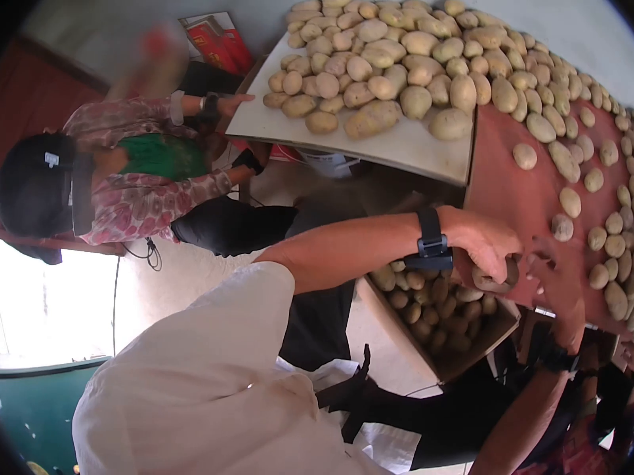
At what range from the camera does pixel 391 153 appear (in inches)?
17.13

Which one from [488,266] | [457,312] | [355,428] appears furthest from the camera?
[457,312]

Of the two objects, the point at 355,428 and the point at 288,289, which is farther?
the point at 355,428

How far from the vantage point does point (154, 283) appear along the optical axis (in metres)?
1.110

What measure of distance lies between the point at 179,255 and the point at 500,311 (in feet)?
4.260

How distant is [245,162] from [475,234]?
57.4cm

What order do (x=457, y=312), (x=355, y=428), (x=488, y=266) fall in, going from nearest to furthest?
(x=488, y=266) < (x=355, y=428) < (x=457, y=312)

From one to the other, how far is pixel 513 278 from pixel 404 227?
225mm

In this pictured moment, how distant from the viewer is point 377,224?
0.895 feet

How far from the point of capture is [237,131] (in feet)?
1.847

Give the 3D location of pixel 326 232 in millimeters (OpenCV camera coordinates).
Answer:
(12, -6, 290)

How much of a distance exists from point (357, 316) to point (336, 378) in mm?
405

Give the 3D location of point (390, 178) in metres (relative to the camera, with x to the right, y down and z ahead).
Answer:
(0.277, -0.223, 0.875)

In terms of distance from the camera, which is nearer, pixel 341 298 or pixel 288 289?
pixel 288 289

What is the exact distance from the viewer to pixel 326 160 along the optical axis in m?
0.677

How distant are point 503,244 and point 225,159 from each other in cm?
104.4

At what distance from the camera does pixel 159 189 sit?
1.548 ft

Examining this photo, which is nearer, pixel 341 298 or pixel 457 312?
pixel 341 298

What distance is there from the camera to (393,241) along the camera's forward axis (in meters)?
0.276

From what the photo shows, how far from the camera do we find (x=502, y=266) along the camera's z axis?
25.1 cm

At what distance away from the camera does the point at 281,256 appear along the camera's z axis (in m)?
0.293

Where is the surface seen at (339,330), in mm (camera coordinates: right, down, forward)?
(38, 160, 393)

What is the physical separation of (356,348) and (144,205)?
77.8 cm
